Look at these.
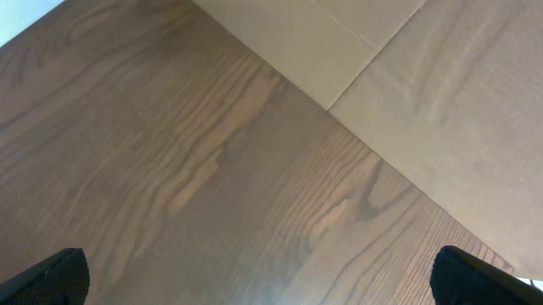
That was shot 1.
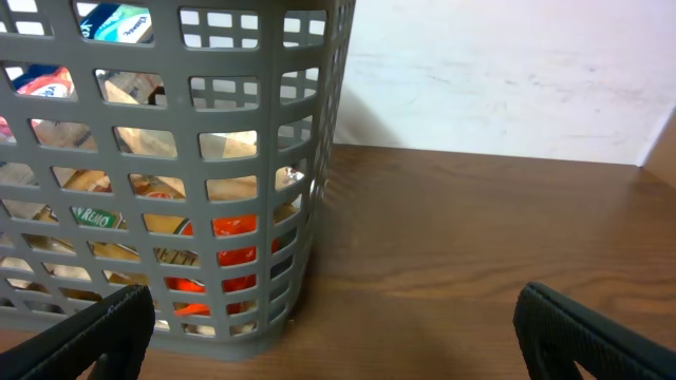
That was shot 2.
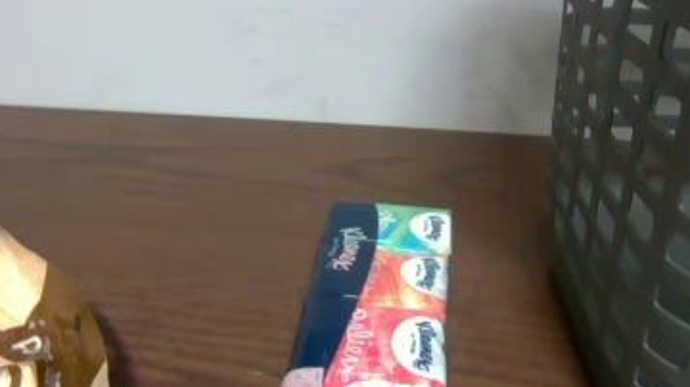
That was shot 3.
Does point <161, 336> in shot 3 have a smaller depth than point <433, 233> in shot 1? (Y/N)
Y
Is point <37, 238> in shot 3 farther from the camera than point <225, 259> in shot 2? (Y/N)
Y
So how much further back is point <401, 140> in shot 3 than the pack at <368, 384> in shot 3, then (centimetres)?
35.6 cm
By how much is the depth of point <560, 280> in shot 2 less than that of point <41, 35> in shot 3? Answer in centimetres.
25.7 cm
